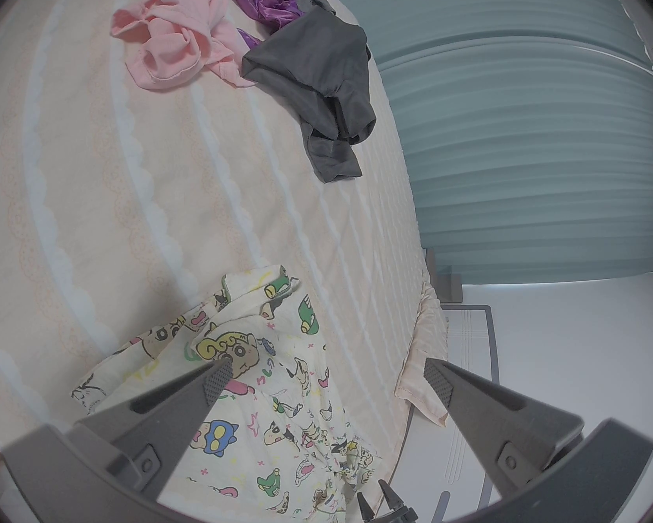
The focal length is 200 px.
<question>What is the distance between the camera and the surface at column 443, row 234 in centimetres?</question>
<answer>around 144.5 cm</answer>
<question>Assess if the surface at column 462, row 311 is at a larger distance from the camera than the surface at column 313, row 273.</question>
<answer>yep</answer>
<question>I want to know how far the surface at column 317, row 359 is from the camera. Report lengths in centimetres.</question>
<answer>around 23.3 cm</answer>
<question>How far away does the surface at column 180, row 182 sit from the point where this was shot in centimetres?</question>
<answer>around 14.2 cm</answer>
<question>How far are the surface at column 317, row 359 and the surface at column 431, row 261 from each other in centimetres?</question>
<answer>around 159.3 cm</answer>
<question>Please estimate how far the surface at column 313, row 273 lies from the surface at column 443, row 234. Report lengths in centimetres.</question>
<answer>around 150.6 cm</answer>
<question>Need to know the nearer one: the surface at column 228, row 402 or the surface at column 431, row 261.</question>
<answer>the surface at column 228, row 402</answer>
